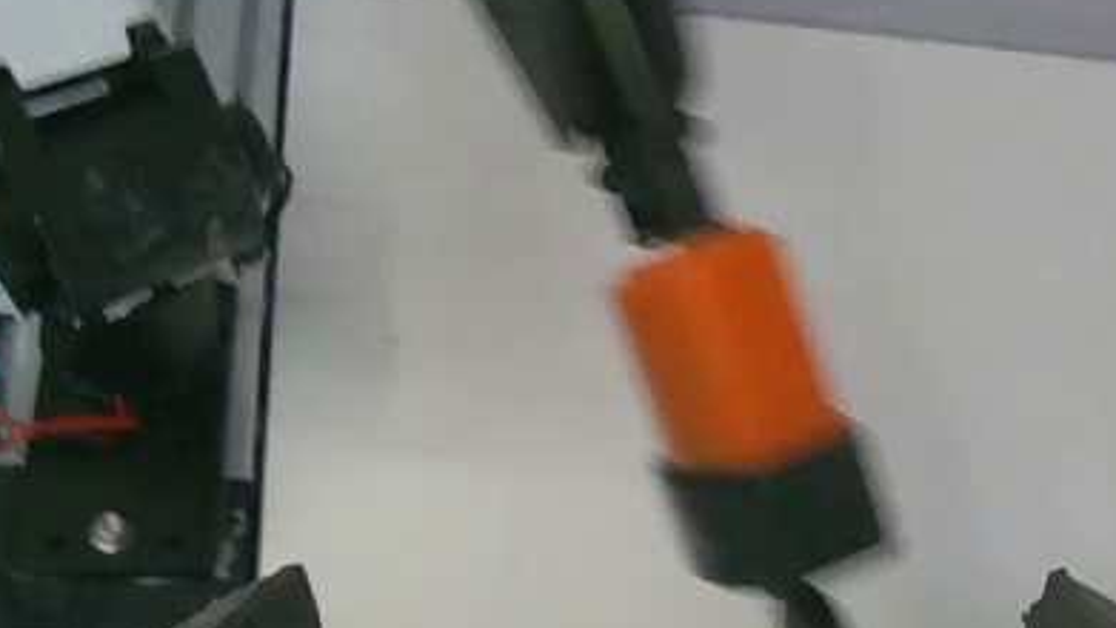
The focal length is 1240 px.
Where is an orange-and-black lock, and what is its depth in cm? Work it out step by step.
Pixel: (760, 463)
Edges: (685, 237), (801, 577)
Size in pixels = sqrt((801 - 685)^2 + (577 - 237)^2) = 359 px
Actual size ≈ 4.2 cm
Depth = focal length * actual size / size in pixels = 1240 * 4.2 / 359 = 14.5 cm
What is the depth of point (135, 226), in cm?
37.9
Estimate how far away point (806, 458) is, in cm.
14.2
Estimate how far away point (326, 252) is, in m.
0.54
